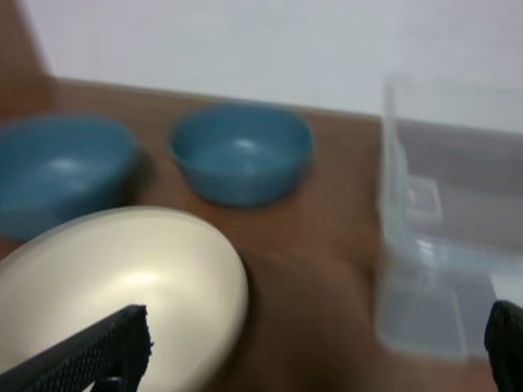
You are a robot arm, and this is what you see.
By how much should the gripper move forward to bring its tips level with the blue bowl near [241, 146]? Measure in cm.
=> 40.2 cm more.
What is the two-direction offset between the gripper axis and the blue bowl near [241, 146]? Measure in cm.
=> It's 9.5 cm left and 8.2 cm down.
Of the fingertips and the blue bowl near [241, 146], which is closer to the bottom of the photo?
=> The fingertips are nearer the bottom of the photo than the blue bowl near [241, 146].
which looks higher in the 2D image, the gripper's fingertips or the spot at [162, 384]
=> In the 2D image, the gripper's fingertips appear higher than the spot at [162, 384].
